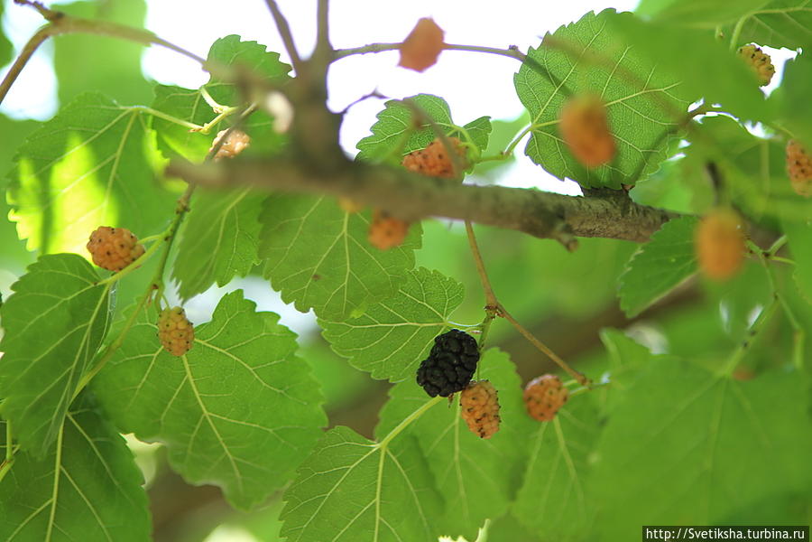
[INFO] the green leaf at (219, 400) measured width (inches): 2.5
[INFO] the black mulberry at (448, 364) breadth (inches): 0.6
[INFO] spatial distance the thick brown branch at (441, 199) to the green leaf at (219, 400) (inches): 5.8
[INFO] the thin twig at (448, 47) depth (inches): 12.0
[INFO] the black mulberry at (448, 364) measured length (inches): 0.9
[INFO] the orange mulberry at (587, 130) longest visible dimension (inches): 0.7
[INFO] depth of the black mulberry at (448, 364) (inches): 13.8
